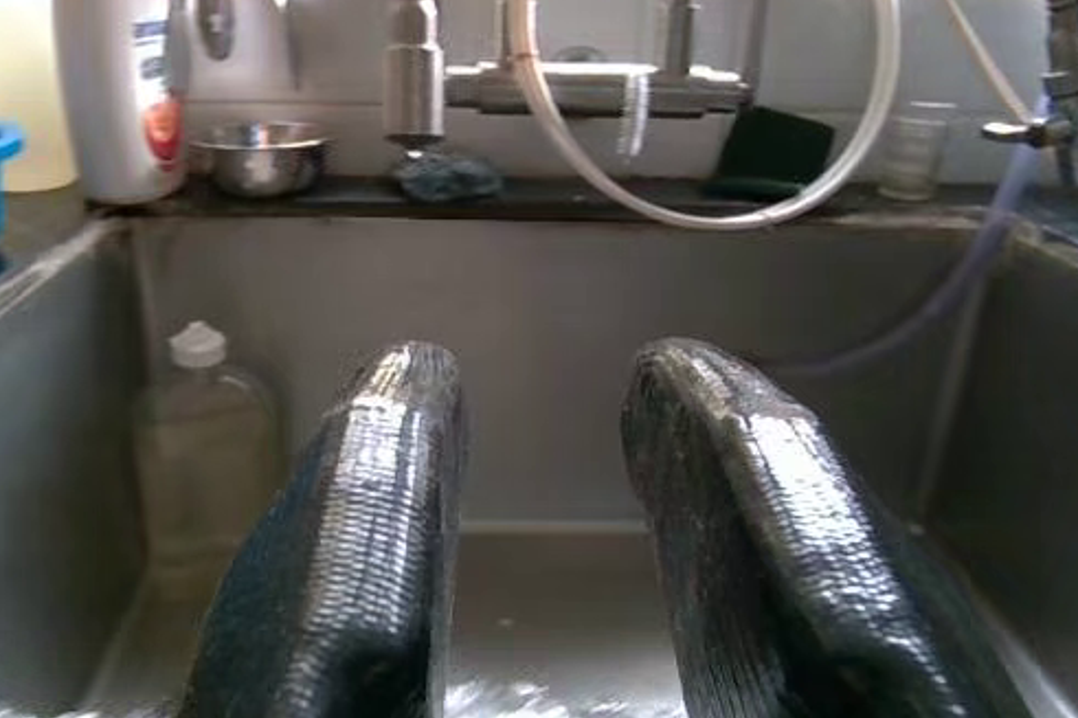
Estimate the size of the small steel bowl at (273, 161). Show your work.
Physical span ≈ 6.6 cm
Edge pixels: (211, 161), (323, 161)
Span in pixels = 323 − 211 = 112 px
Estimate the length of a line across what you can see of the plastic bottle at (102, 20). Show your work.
Physical span ≈ 6.0 cm
Edge pixels: (56, 26), (165, 14)
Span in pixels = √((165 − 56)² + (26 − 14)²) = 110 px
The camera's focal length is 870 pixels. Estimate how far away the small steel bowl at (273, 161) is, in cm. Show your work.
Distance = focal length × physical span / span in pixels = 870 × 6.6 / 112 = 51.3 cm
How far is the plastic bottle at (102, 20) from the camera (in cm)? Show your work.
Distance = focal length × physical span / span in pixels = 870 × 6.0 / 110 = 47.5 cm
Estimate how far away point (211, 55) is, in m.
0.530
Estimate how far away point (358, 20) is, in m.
0.534
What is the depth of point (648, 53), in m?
0.536
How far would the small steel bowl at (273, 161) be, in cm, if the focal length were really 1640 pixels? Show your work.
Distance = focal length × physical span / span in pixels = 1640 × 6.6 / 112 = 96.6 cm
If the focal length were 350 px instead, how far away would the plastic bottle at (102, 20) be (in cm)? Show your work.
Distance = focal length × physical span / span in pixels = 350 × 6.0 / 110 = 19.1 cm
